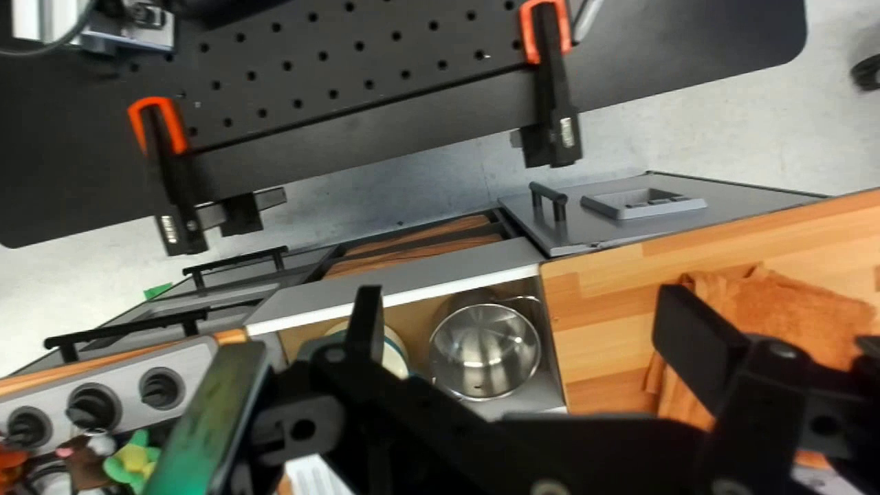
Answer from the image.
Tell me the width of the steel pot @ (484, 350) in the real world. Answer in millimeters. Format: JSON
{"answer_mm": 132}
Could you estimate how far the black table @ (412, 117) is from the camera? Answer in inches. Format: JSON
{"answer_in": 14.7}
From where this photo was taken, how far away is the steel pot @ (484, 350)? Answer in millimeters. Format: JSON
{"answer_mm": 621}
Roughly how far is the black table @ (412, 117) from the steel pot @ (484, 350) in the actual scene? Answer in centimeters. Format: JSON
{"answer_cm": 34.2}
